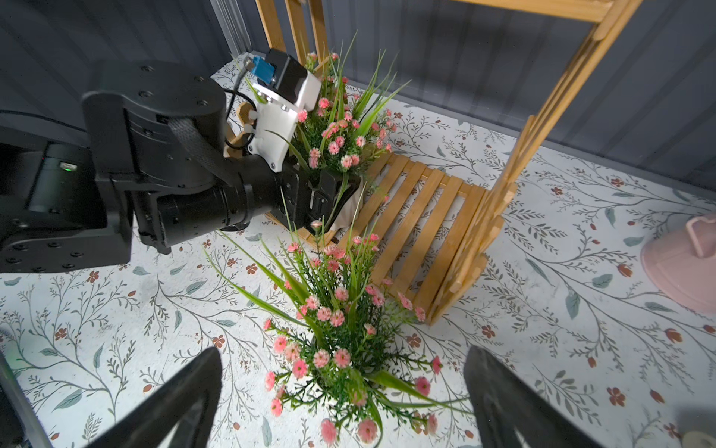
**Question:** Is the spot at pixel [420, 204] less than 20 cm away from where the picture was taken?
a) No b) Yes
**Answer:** a

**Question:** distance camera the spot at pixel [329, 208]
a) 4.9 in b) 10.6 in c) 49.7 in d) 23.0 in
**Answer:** b

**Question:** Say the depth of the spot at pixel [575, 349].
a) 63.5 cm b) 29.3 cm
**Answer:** b

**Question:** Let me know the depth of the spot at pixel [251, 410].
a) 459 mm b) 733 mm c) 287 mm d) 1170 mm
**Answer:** c

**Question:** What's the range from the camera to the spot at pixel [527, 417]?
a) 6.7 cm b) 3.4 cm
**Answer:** a

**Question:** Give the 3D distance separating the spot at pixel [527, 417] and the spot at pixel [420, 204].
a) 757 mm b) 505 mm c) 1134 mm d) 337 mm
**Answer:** d

